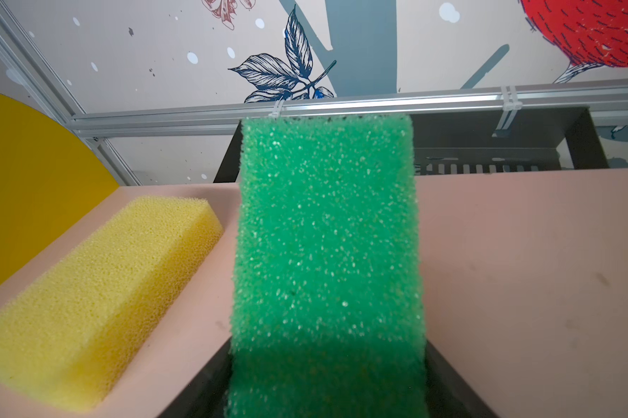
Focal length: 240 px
gripper-frame in-plane gripper move to the green sponge @ (333,221):
Right: 3 millimeters, up: 49 millimeters.
TCP lateral offset to the yellow sponge @ (67,335):
Left: 117 millimeters.
depth reading for the yellow sponge @ (67,335):
108 millimeters.
